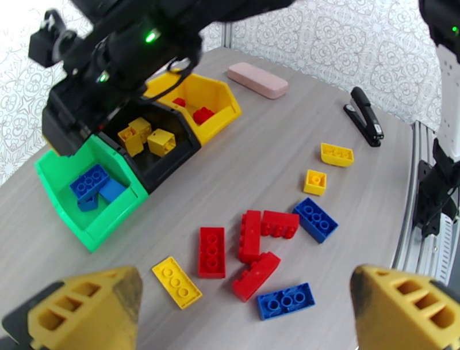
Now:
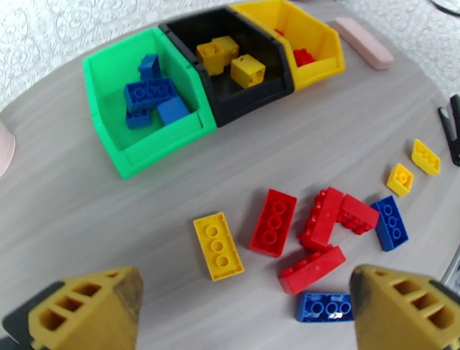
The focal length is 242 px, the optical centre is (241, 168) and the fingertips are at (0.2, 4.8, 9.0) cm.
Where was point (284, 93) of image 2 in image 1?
[194, 151]
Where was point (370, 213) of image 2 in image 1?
[290, 218]
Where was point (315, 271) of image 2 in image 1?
[258, 276]
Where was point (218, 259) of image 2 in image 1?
[180, 291]
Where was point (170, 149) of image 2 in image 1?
[118, 220]
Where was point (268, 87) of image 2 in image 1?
[180, 150]
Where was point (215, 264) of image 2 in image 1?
[179, 296]
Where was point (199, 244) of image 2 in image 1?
[162, 284]
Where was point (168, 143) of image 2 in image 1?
[115, 216]
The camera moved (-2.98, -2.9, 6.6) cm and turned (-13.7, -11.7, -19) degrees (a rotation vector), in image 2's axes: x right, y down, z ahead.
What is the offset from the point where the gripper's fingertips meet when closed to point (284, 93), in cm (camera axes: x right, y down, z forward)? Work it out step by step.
In image 1: (194, 151)
Lens distortion: small, but the point shifts too little to triangulate reliably
Depth by eye ≈ 30.0 cm
Right of the camera ≈ 5.7 cm
Down from the camera ≈ -9.7 cm
Offset = (right, down, depth) − fingertips = (5.7, -9.7, 30.0) − (0.2, 4.8, 9.0) = (5.5, -14.5, 21.0) cm
Between the fingers? no
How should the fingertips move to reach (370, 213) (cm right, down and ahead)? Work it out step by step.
In image 1: (290, 218)
Lens distortion: too large to triangulate
Depth by eye ≈ 23.2 cm
Right of the camera ≈ 14.1 cm
Down from the camera ≈ 5.0 cm
Offset = (right, down, depth) − fingertips = (14.1, 5.0, 23.2) − (0.2, 4.8, 9.0) = (13.9, 0.2, 14.2) cm
Between the fingers? no
